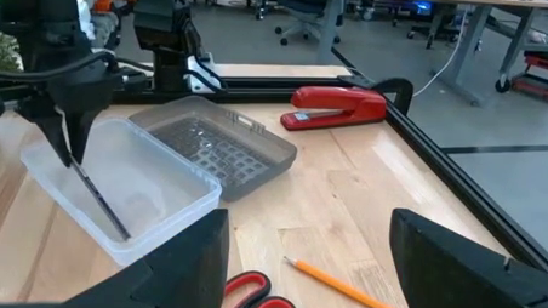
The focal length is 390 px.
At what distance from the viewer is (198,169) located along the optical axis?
439mm

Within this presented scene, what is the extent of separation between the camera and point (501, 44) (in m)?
4.304

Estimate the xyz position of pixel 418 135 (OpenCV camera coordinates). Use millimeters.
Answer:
(228, -29, 618)

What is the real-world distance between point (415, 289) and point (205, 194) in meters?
0.365

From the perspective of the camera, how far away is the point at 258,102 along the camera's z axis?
2.242 feet

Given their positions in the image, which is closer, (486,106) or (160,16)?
(160,16)

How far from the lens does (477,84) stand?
333.7cm

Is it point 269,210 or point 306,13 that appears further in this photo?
point 306,13

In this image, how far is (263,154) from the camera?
1.754 ft

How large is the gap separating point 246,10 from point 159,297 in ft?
15.767

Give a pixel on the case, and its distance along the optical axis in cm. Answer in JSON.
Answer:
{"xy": [124, 198], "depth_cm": 43.9}

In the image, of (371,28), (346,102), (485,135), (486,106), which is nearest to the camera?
(346,102)

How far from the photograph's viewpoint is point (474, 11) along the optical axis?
2963 mm

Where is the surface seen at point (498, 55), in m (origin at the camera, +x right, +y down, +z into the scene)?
(2.341, -1.029, 4.079)

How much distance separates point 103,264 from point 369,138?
425mm

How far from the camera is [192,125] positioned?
59.0cm

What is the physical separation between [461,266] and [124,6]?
13.038ft

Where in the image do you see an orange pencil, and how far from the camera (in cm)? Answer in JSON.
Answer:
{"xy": [348, 292], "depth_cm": 36.5}

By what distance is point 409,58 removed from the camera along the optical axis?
3708 mm

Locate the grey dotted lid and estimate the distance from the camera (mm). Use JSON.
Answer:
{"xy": [215, 144], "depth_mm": 553}
